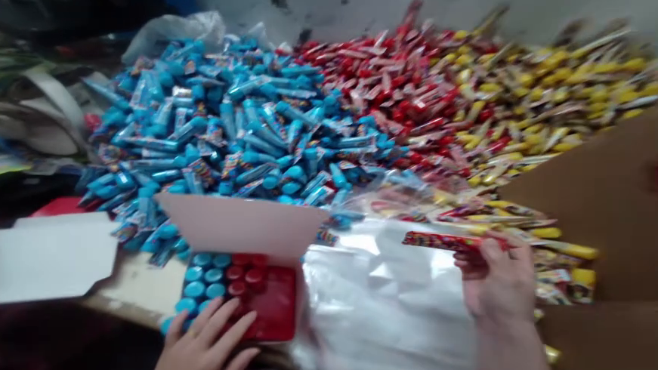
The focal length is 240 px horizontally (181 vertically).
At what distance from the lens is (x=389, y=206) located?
24.09 inches

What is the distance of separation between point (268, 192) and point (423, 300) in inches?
14.96

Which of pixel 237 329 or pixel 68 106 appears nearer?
pixel 237 329

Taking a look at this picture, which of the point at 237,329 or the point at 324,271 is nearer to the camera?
the point at 237,329

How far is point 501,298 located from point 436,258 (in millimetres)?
199

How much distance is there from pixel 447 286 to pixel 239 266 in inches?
14.40

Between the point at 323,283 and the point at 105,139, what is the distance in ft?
1.821

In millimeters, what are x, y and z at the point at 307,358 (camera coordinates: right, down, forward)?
(-33, 357, 329)

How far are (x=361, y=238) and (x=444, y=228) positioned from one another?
0.580 feet

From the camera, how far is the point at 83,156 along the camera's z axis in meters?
0.412

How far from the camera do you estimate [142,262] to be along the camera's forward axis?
371 millimetres

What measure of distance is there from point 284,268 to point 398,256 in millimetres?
218

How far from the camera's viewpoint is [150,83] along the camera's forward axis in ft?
1.483

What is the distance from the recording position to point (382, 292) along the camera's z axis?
0.412 metres

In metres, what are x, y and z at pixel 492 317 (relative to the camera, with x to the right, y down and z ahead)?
(0.174, 0.193, 0.275)

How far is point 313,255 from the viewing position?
447 mm

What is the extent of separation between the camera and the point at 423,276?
1.450ft

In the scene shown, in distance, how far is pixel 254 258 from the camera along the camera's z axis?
0.341m

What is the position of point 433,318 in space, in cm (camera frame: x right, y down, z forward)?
(17.1, 29.4, 40.0)

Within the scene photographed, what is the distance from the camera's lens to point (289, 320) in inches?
13.75
